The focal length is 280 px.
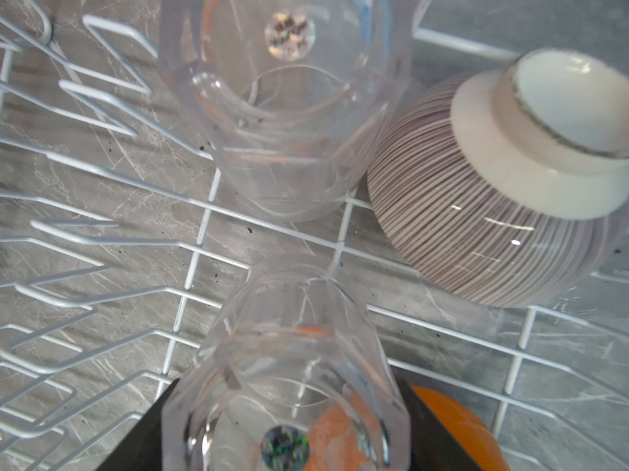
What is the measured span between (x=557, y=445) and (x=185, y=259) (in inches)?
10.37

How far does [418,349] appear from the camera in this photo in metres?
0.19

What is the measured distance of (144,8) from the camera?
178mm

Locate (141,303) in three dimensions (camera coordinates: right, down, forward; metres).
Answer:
(-0.121, 0.044, 0.184)

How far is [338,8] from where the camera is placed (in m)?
0.07

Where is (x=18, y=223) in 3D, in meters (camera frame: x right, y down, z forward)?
(-0.212, -0.008, 0.179)

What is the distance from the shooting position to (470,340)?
0.19 meters

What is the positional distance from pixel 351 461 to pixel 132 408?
0.18 meters

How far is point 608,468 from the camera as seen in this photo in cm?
19.4

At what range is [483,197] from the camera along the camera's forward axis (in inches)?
4.34

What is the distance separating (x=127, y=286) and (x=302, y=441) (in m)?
0.17

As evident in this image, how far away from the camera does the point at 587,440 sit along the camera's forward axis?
0.632ft

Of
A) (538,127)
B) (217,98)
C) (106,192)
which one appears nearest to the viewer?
(217,98)

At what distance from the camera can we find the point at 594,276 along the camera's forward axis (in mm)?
191

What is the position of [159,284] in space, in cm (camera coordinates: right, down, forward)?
(-10.8, 3.2, 18.4)

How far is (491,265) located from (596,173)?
42 mm

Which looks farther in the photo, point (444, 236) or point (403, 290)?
point (403, 290)

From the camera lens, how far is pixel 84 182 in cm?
18.0

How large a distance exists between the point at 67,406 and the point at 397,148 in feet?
0.88

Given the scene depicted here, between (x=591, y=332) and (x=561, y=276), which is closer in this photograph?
(x=561, y=276)

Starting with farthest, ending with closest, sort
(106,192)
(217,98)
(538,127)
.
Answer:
(106,192) → (538,127) → (217,98)

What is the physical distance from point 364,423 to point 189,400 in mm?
48

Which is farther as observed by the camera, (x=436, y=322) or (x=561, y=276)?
(x=436, y=322)
